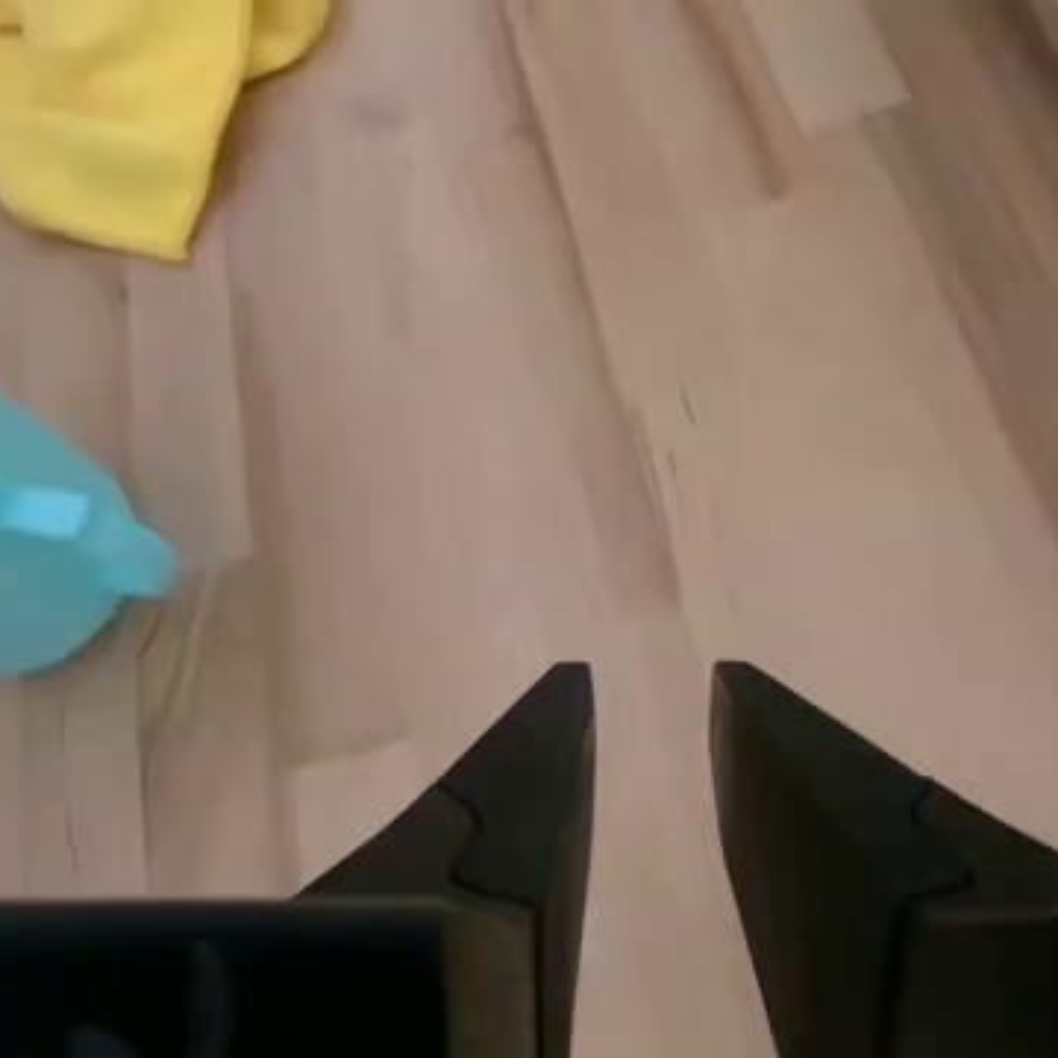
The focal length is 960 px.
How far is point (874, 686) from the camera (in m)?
0.276
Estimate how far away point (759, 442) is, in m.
0.313
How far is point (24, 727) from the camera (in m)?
0.324
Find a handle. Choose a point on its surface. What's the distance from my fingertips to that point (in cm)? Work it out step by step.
Where the fingertips would meet: at (669, 699), depth ≈ 10.9 cm
Handle: at (57, 515), depth ≈ 25.8 cm
Ahead = object depth - fingertip depth = 25.8 - 10.9 = 14.9 cm
Right of the fingertips ≈ -15.2 cm
Down from the fingertips ≈ -2.4 cm
Straight-line distance = √(ahead² + right² + down²) = √(14.9² + (-15.2)² + (-2.4)²) = 21.4 cm
